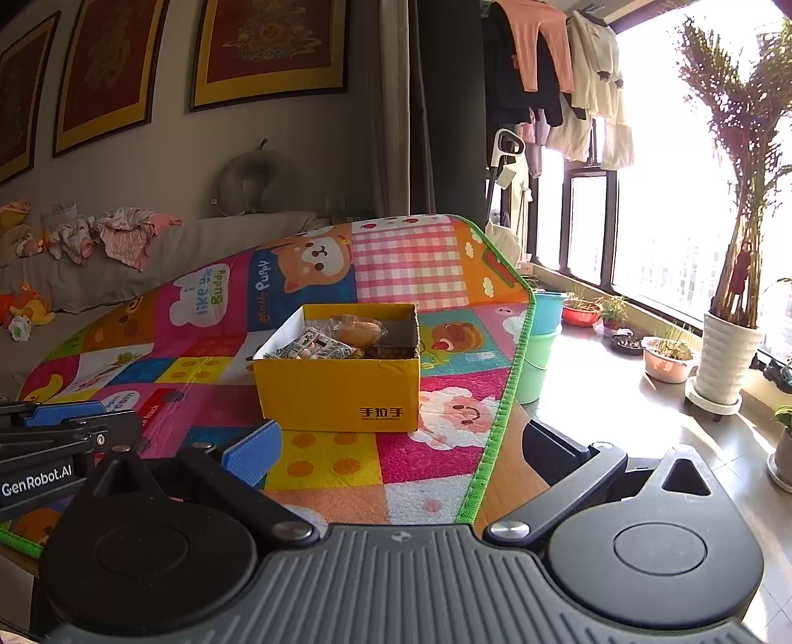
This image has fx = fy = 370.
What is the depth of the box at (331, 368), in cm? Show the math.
Physical span ≈ 15.3 cm
Edges: (253, 368), (419, 368)
Span in pixels = 419 - 253 = 166 px
Depth = focal length × physical span / span in pixels = 370 × 15.3 / 166 = 34.1 cm
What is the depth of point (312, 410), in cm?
33.8
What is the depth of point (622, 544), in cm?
4.7
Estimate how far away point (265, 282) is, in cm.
62.7
